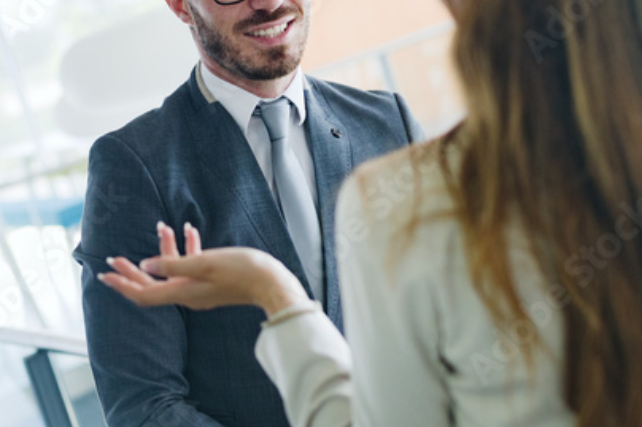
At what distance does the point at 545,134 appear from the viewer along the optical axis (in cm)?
76

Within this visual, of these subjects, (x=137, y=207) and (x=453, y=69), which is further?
(x=137, y=207)

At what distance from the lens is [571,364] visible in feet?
2.57

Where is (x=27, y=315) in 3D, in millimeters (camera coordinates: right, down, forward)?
(-1576, 546, 5912)

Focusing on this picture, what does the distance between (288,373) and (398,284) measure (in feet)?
0.60

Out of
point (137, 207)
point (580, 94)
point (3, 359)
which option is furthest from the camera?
point (3, 359)

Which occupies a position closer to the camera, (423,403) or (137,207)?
(423,403)

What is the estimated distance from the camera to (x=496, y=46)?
76 centimetres

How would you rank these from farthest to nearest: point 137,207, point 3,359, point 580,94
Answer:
1. point 3,359
2. point 137,207
3. point 580,94

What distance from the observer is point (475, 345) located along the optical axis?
80 cm

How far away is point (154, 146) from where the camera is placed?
136cm

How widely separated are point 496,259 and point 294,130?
2.32ft

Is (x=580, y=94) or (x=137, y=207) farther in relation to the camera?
(x=137, y=207)

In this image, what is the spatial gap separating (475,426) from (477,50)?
270mm

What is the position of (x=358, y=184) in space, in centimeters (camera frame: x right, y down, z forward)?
(3, -2, 83)

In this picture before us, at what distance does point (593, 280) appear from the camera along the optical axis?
77 centimetres

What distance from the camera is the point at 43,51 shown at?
1140 cm

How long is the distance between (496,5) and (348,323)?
0.25m

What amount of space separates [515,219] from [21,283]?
213 inches

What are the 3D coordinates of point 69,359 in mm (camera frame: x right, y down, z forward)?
(-540, 314, 2364)

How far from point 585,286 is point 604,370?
58 millimetres

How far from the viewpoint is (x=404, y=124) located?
1.57 meters

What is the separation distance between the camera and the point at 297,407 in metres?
0.94
